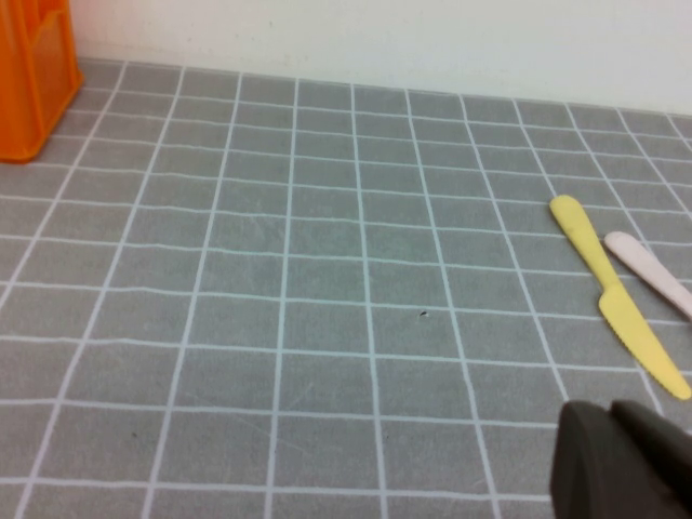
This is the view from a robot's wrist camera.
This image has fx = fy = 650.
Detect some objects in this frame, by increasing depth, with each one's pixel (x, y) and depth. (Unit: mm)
1. yellow plastic knife: [615, 304]; 402 mm
2. orange plastic container: [40, 76]; 427 mm

